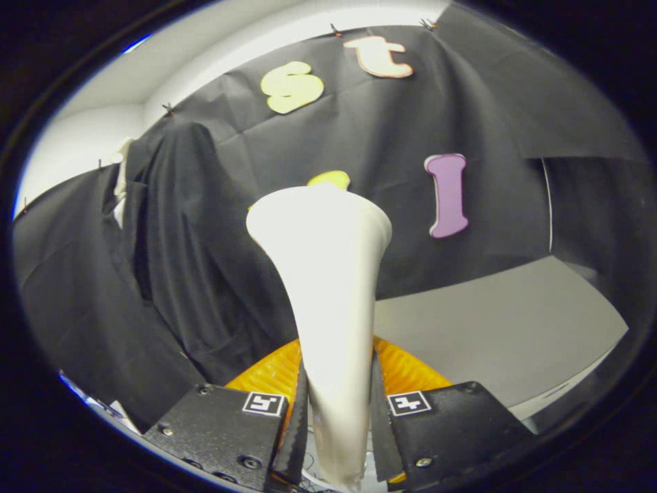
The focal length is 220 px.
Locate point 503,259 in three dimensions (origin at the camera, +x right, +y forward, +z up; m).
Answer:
(0.637, 0.618, -0.051)

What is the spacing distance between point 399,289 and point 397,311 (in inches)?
14.14

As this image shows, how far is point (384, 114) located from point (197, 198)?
58.3 centimetres

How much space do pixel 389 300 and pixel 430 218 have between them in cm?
36.7

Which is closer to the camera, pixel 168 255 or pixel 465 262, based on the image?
pixel 168 255

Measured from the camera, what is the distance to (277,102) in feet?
1.90

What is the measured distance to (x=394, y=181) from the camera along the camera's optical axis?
618 millimetres

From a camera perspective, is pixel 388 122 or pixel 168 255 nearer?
pixel 168 255

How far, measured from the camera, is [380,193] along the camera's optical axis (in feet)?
2.10

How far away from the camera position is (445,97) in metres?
0.45

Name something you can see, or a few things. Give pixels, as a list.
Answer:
- white garment steamer (329, 287)

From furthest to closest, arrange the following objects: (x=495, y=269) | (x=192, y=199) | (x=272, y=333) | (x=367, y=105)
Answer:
(x=495, y=269) > (x=367, y=105) > (x=272, y=333) > (x=192, y=199)

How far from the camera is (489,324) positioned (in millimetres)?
245

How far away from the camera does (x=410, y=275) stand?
0.72m

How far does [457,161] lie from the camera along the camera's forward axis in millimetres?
549

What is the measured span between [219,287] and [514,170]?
2.646 ft

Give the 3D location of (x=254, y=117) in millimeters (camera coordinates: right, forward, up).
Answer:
(-269, 610, 516)

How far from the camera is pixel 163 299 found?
11.00 inches
